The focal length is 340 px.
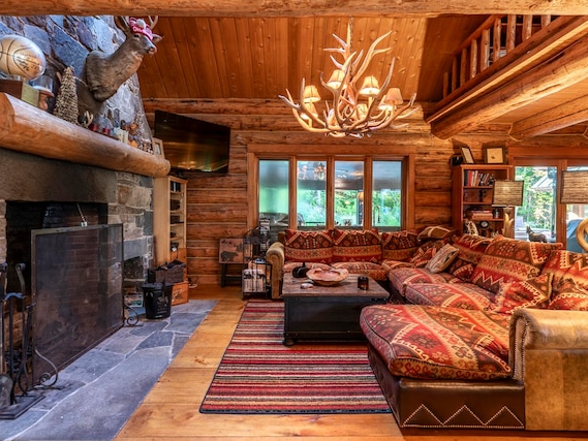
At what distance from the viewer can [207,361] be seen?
8.70 ft

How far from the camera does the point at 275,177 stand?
17.8 ft

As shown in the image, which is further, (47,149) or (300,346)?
(300,346)

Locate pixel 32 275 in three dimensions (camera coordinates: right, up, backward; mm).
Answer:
(-1630, -342, -2194)

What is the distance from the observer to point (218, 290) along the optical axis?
195 inches

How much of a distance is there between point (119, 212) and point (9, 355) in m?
1.62

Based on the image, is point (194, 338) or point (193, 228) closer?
point (194, 338)

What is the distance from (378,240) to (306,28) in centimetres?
292

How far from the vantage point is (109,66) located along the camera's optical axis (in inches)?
120

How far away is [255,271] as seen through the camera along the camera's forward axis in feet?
14.7

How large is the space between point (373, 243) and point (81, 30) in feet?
12.9

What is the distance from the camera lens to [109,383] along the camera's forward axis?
2.34 metres

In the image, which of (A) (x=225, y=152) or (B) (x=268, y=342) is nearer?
(B) (x=268, y=342)

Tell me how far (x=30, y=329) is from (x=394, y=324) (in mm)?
2277

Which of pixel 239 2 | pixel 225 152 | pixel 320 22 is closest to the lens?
pixel 239 2

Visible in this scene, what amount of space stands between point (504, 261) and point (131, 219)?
3711mm

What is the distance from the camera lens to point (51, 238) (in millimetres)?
2408

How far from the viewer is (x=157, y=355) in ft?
9.06

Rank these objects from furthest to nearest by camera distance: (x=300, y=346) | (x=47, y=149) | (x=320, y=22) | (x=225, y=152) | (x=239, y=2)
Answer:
(x=225, y=152)
(x=320, y=22)
(x=300, y=346)
(x=47, y=149)
(x=239, y=2)

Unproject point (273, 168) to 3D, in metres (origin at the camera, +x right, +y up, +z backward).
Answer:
(-0.32, 0.81, -5.44)

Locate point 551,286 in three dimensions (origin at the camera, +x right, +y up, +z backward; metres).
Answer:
(1.86, -0.48, -2.45)

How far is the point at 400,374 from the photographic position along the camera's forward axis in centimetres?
178

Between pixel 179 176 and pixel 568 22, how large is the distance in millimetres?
4678
